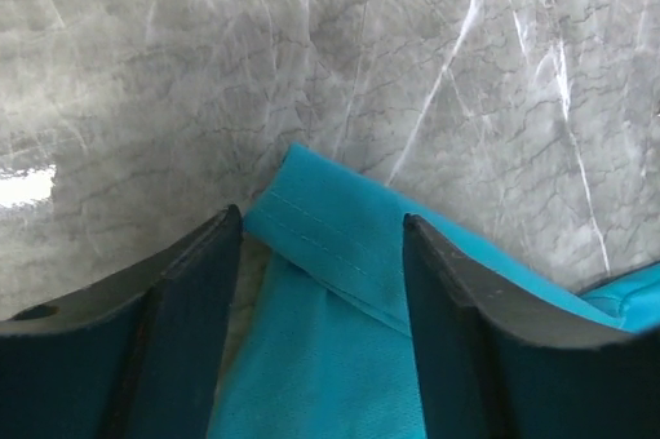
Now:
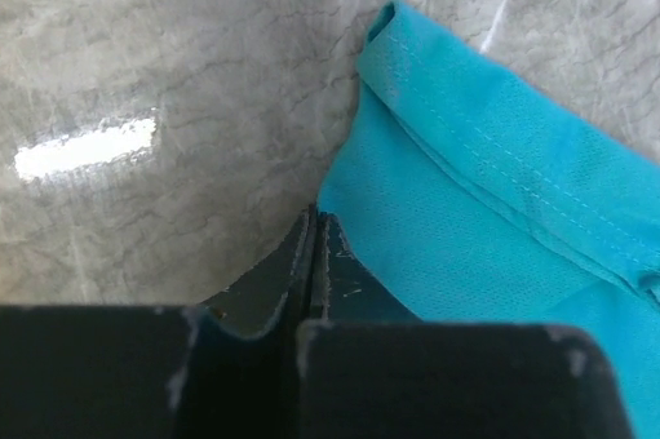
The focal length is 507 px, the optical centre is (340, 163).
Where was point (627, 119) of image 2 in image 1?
[525, 232]
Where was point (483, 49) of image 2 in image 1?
[396, 169]
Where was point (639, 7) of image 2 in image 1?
[537, 134]
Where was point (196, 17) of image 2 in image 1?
[126, 129]
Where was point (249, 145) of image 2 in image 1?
hidden
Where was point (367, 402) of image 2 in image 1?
on the gripper
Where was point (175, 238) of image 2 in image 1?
hidden
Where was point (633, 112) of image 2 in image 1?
[531, 227]
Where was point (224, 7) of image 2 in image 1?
[153, 120]
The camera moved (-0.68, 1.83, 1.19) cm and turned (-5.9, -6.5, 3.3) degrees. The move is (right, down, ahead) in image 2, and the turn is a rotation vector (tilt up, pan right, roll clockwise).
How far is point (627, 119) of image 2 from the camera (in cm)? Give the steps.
Match in image 1: (525, 232)
Lens distortion: small
Corrected for the turn = (525, 232) rotated by (5.9, 6.5, -3.3) degrees = (594, 169)
Disparity in y = 169 − 119 = 50 px
Pixels from centre = 169 − 163 = 6 px
Depth = (focal length × move down − pixels from centre × move ahead) ÷ disparity = (507 × 1.83 − 6 × 1.19) ÷ 50 = (927.81 − 7.14) ÷ 50 = 920.67 ÷ 50 = 18.4 cm
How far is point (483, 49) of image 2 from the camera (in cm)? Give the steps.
Match in image 1: (396, 169)
Lens distortion: small
Corrected for the turn = (396, 169) rotated by (5.9, 6.5, -3.3) degrees = (454, 111)
Disparity in y = 111 − 49 = 62 px
Pixels from centre = 111 − 163 = -52 px
Depth = (focal length × move down − pixels from centre × move ahead) ÷ disparity = (507 × 1.83 − (-52) × 1.19) ÷ 62 = (927.81 − (-61.88)) ÷ 62 = 989.69 ÷ 62 = 16.0 cm
